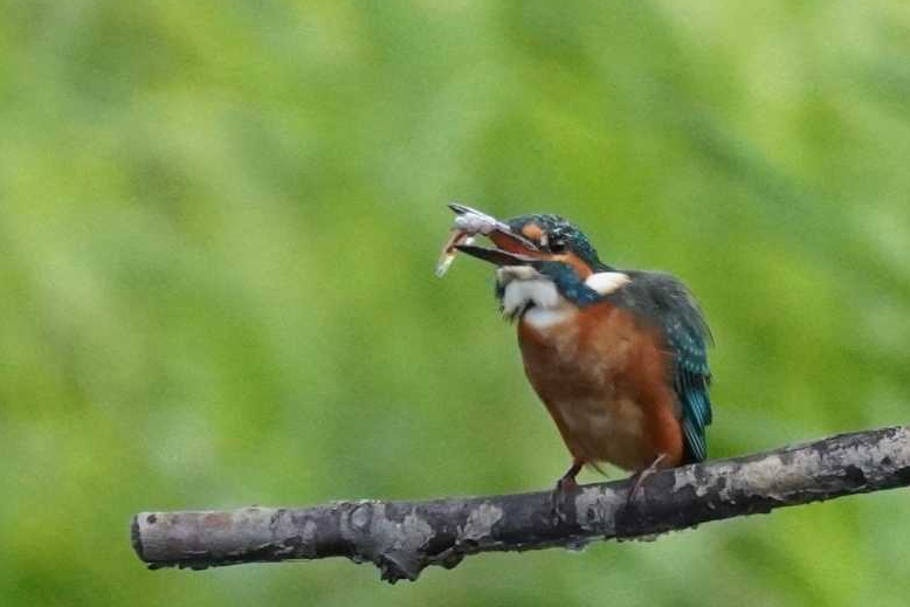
- How far does the camera sit from the kingfisher, in m?
= 1.61
